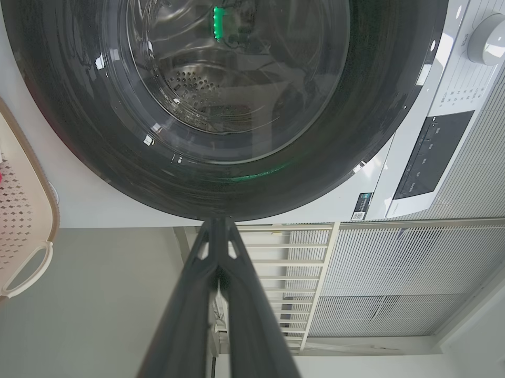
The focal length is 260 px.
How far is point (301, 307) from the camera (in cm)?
196.2
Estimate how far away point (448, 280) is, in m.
1.88
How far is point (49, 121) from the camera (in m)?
0.34
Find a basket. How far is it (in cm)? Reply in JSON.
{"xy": [34, 173], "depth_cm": 42.6}
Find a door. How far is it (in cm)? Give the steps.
Location: (92, 131)
Opposite edges: (41, 110), (408, 110)
Size in the image = 408 - 41 = 367 px
Physical size ≈ 46.7 cm
Depth = focal length * physical size / size in the image = 260 * 46.7 / 367 = 33.1 cm
